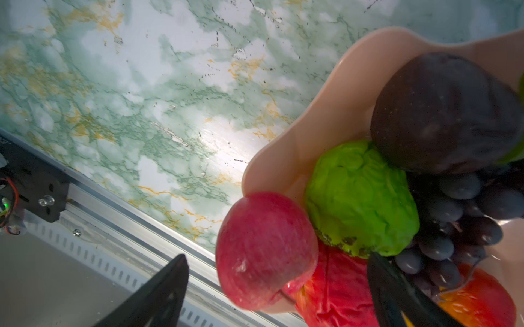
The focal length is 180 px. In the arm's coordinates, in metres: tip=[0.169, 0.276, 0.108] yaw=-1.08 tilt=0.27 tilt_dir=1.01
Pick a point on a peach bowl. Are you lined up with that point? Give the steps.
Peach bowl: pixel (326, 113)
Going straight down, the gripper lands at: (274, 262)
Offset right in the picture ≈ 0.028 m
Offset up in the picture ≈ 0.070 m
Picture right, in the arm's axes = (cos(yaw), sin(yaw)) = (cos(-1.08), sin(-1.08)) = (0.471, -0.882)
Picture up, in the arm's axes = (-sin(yaw), cos(yaw)) = (0.882, 0.471)
Move = offset right × picture right + offset up × picture up = 0.028 × (0.471, -0.882) + 0.070 × (0.882, 0.471) = (0.075, 0.008) m
Target = tip + move = (0.169, 0.276) + (0.075, 0.008) = (0.244, 0.284) m
Length of the move = √(0.075² + 0.008²) = 0.075 m
Lined up (within 0.02 m)? 0.075 ≥ 0.02, so no
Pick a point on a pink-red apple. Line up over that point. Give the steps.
Pink-red apple: pixel (263, 248)
Going straight down, the gripper lands at: (274, 262)
Offset right in the picture ≈ -0.004 m
Offset up in the picture ≈ 0.011 m
Picture right, in the arm's axes = (cos(yaw), sin(yaw)) = (cos(-1.08), sin(-1.08)) = (0.471, -0.882)
Picture up, in the arm's axes = (-sin(yaw), cos(yaw)) = (0.882, 0.471)
Move = offset right × picture right + offset up × picture up = -0.004 × (0.471, -0.882) + 0.011 × (0.882, 0.471) = (0.008, 0.009) m
Target = tip + move = (0.169, 0.276) + (0.008, 0.009) = (0.177, 0.285) m
Length of the move = √(0.008² + 0.009²) = 0.012 m
Lined up before the move (within 0.02 m)? 0.012 < 0.02, so yes
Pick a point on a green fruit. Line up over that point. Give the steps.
Green fruit: pixel (360, 198)
Going straight down, the gripper lands at: (274, 262)
Offset right in the picture ≈ 0.045 m
Offset up in the picture ≈ 0.028 m
Picture right, in the arm's axes = (cos(yaw), sin(yaw)) = (cos(-1.08), sin(-1.08)) = (0.471, -0.882)
Picture up, in the arm's axes = (-sin(yaw), cos(yaw)) = (0.882, 0.471)
Move = offset right × picture right + offset up × picture up = 0.045 × (0.471, -0.882) + 0.028 × (0.882, 0.471) = (0.046, -0.027) m
Target = tip + move = (0.169, 0.276) + (0.046, -0.027) = (0.215, 0.249) m
Length of the move = √(0.046² + (-0.027)²) = 0.053 m
Lined up before the move (within 0.02 m)? 0.053 ≥ 0.02, so no
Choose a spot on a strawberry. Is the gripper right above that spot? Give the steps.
Strawberry: pixel (337, 289)
Going straight down, the gripper lands at: (274, 262)
Offset right in the picture ≈ 0.036 m
Offset up in the picture ≈ -0.027 m
Picture right, in the arm's axes = (cos(yaw), sin(yaw)) = (cos(-1.08), sin(-1.08)) = (0.471, -0.882)
Picture up, in the arm's axes = (-sin(yaw), cos(yaw)) = (0.882, 0.471)
Move = offset right × picture right + offset up × picture up = 0.036 × (0.471, -0.882) + (-0.027) × (0.882, 0.471) = (-0.007, -0.044) m
Target = tip + move = (0.169, 0.276) + (-0.007, -0.044) = (0.162, 0.232) m
Length of the move = √((-0.007)² + (-0.044)²) = 0.045 m
Lined up (within 0.02 m)? 0.045 ≥ 0.02, so no
